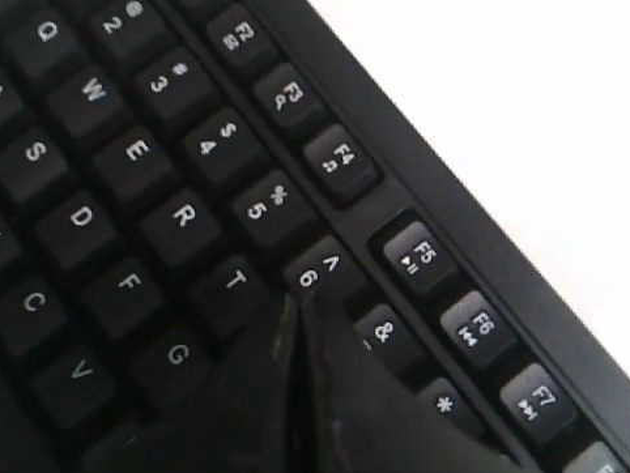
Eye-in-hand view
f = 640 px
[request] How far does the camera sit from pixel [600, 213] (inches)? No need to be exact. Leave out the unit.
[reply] 7
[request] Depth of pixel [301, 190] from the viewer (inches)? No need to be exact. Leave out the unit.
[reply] 6
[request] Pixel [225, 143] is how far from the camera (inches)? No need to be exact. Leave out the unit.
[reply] 6
